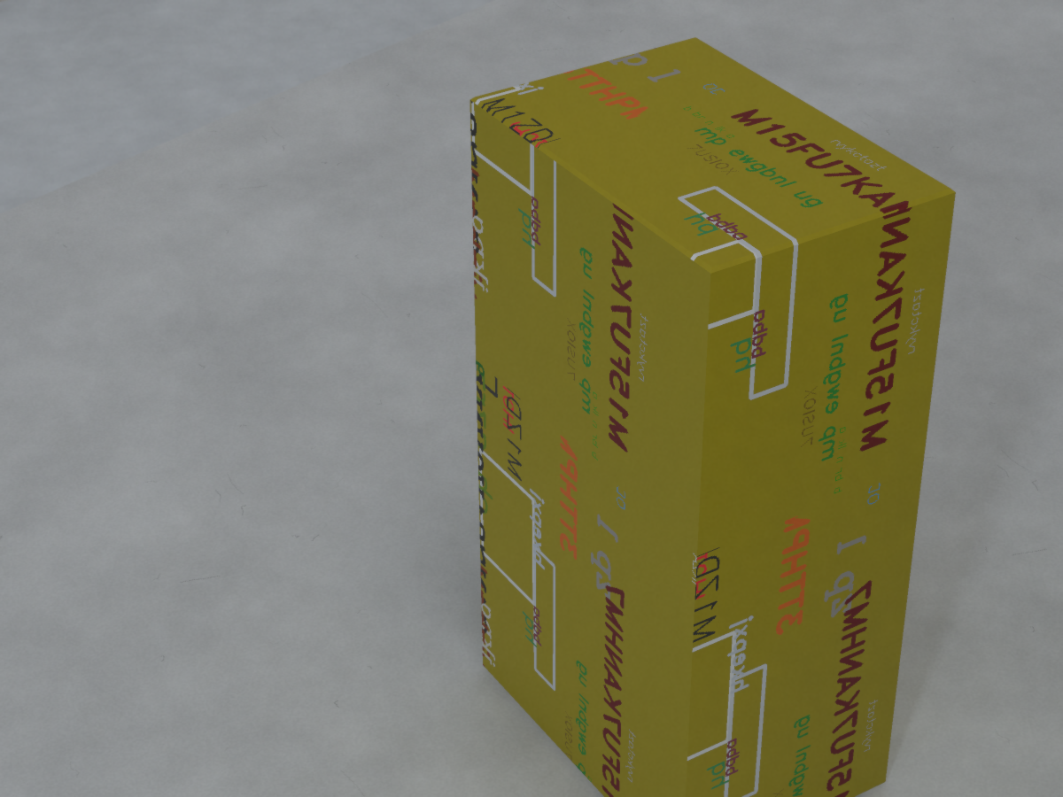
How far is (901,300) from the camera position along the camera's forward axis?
0.44 meters

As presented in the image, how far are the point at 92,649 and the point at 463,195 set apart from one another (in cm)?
27.4

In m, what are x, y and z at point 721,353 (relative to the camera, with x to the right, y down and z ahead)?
(0.038, -0.009, 0.419)

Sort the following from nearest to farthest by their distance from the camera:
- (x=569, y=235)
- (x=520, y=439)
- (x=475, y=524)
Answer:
(x=569, y=235) → (x=520, y=439) → (x=475, y=524)

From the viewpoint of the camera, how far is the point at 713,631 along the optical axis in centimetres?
45.9

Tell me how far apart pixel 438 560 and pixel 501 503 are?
8.5cm

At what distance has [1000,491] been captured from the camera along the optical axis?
2.058ft

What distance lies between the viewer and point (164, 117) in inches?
88.21

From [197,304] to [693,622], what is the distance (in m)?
0.31

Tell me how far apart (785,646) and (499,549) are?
8.7 cm

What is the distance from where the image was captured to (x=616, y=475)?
18.29 inches

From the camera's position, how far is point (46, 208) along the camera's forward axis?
2.548ft

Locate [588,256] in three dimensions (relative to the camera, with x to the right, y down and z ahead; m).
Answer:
(0.012, -0.030, 0.446)

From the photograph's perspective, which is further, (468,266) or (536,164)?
(468,266)

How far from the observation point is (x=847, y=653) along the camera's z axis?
19.29 inches

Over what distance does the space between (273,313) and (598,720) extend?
0.25 m

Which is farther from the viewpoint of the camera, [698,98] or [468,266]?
[468,266]

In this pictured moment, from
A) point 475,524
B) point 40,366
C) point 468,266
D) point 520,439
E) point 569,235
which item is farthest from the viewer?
point 468,266

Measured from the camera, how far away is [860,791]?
52.0 cm

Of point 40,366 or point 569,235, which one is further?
point 40,366

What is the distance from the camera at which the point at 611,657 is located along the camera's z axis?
0.49m

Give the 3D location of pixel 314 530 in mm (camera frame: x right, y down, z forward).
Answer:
(-63, 38, 613)

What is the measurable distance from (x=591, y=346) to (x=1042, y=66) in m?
0.48
